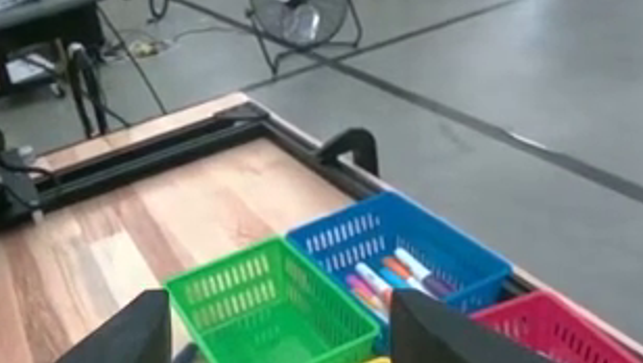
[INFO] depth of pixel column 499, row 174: 2.43 m.
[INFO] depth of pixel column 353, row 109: 3.03 m.
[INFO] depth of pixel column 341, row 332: 0.51 m.
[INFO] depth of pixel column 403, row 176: 2.49 m.
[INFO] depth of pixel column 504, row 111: 2.84 m.
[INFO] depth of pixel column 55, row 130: 3.01 m.
